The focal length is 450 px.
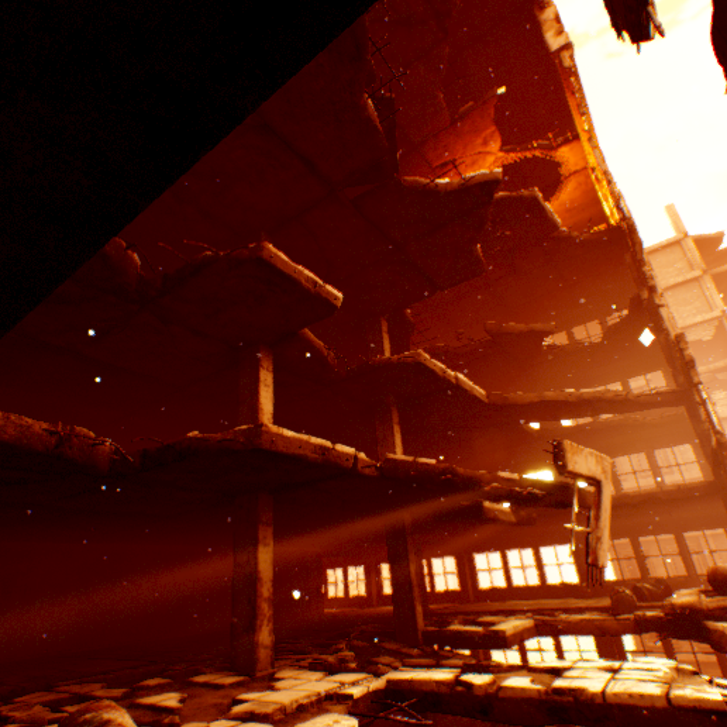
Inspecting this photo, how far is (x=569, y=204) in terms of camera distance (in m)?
19.2

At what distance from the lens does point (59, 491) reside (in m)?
6.74

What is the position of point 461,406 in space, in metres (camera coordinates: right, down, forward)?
(2.93, 1.32, 13.63)

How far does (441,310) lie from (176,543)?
13.7 m

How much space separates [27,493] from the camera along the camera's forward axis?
6806 millimetres

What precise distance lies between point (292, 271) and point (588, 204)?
54.4 ft

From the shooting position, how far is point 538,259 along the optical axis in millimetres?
16784

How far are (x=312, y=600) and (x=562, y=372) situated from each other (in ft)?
47.3

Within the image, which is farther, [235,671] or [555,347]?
[555,347]

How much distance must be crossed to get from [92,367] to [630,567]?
3562 cm

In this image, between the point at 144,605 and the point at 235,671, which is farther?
the point at 144,605

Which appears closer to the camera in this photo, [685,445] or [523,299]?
[523,299]

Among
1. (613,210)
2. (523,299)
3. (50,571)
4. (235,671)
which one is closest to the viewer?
(235,671)

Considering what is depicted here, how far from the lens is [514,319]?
2120cm

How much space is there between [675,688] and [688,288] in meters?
33.2

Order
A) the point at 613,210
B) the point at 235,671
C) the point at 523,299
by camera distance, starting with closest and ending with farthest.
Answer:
the point at 235,671
the point at 613,210
the point at 523,299

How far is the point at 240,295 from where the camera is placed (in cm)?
774

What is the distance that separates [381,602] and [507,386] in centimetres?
1211

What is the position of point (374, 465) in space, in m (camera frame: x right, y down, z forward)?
(0.16, 1.63, 7.08)

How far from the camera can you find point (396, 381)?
1159 centimetres

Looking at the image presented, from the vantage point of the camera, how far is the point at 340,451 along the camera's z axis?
22.8ft

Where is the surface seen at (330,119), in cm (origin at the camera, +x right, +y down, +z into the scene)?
(-61, -439, 829)

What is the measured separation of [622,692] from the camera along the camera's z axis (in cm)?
442
